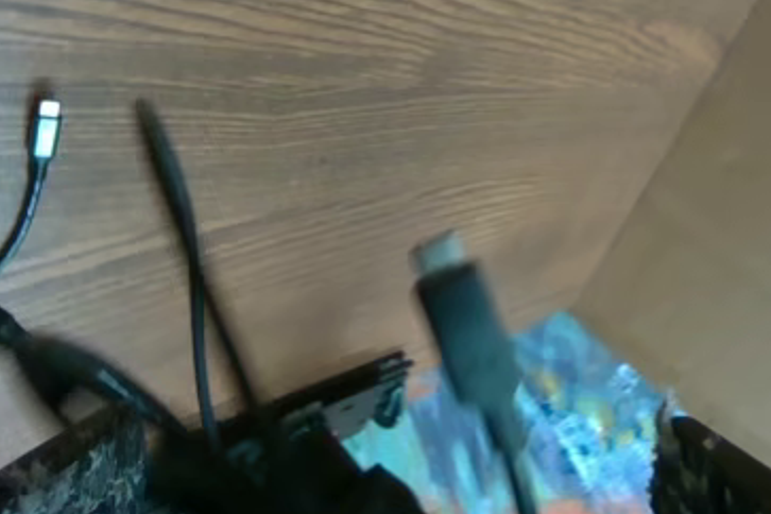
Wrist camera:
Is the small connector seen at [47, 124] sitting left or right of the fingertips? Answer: Left.
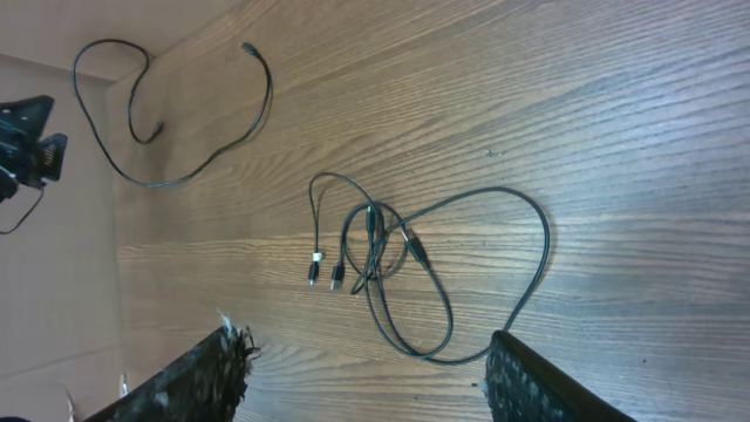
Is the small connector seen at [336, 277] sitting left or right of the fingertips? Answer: Left.
